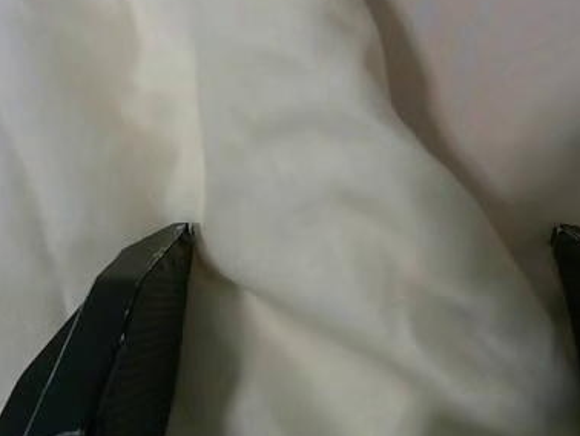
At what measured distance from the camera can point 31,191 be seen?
10.7cm

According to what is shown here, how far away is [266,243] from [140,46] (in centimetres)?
4.6

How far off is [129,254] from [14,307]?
0.02m

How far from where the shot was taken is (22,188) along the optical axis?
0.11m

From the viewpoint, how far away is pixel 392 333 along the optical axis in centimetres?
8.5

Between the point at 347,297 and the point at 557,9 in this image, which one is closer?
the point at 347,297

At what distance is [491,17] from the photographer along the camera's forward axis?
114mm

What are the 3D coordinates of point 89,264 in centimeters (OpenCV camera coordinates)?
(-3.3, 0.8, 10.7)

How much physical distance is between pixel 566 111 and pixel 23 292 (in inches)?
3.80

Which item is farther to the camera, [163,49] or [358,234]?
[163,49]

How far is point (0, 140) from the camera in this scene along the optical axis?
109 millimetres

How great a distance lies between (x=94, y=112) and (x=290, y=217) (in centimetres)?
4.4

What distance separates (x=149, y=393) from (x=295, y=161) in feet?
0.12

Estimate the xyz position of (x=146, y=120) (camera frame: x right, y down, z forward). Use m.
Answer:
(-0.025, -0.017, 0.108)

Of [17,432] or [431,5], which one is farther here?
[431,5]

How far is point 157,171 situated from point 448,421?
2.38 inches

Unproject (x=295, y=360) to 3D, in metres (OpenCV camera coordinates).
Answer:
(0.001, 0.021, 0.095)

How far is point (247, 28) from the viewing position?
10.0 centimetres

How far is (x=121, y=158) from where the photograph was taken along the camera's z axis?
0.11 m

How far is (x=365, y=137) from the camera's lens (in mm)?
90

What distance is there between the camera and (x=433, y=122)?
114mm
